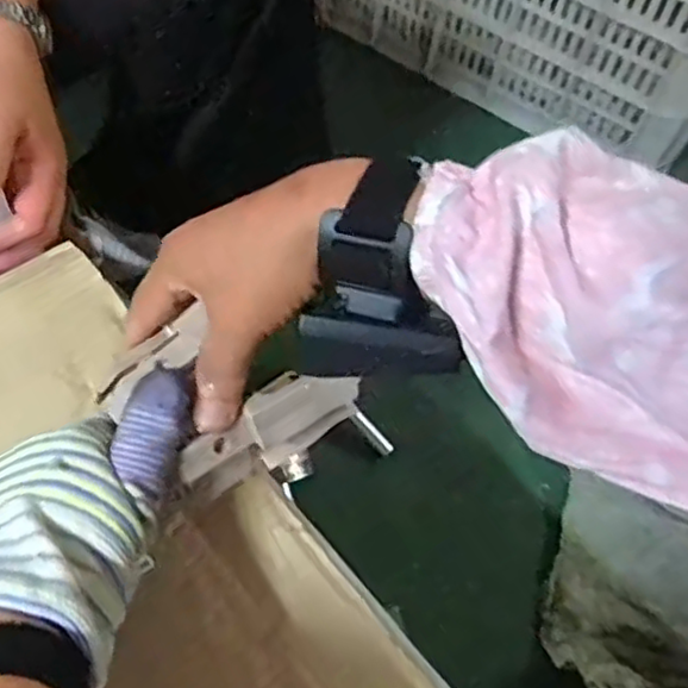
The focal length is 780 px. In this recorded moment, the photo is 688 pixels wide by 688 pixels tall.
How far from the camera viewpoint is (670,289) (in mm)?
233

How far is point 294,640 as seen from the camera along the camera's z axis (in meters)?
0.380

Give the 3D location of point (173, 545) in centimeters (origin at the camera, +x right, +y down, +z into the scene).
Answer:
(-8.5, 9.7, 39.2)

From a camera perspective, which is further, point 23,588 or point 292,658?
point 292,658

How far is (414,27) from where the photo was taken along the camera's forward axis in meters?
0.922

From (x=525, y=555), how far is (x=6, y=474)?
1.593ft

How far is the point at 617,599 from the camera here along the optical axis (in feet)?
2.236

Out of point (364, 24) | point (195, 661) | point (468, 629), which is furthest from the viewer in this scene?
point (364, 24)

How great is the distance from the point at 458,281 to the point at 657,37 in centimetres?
61.5

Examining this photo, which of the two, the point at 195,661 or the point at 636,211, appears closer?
the point at 636,211

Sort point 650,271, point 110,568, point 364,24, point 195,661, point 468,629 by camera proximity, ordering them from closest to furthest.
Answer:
point 650,271 < point 110,568 < point 195,661 < point 468,629 < point 364,24

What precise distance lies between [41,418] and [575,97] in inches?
26.90

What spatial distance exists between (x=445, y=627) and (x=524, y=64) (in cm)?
58.9

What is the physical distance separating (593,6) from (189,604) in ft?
2.224

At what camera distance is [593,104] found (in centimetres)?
84.7

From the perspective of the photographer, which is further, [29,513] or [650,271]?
[29,513]

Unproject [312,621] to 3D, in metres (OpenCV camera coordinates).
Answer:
(-0.016, 0.127, 0.383)

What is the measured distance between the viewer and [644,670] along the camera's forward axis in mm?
663

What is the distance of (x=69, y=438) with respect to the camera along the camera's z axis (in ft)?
1.084

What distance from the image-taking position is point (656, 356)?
245 millimetres

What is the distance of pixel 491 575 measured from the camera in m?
0.691

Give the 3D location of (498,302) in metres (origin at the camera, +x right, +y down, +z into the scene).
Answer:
(0.050, -0.015, 0.258)

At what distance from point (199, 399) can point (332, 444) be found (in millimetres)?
380
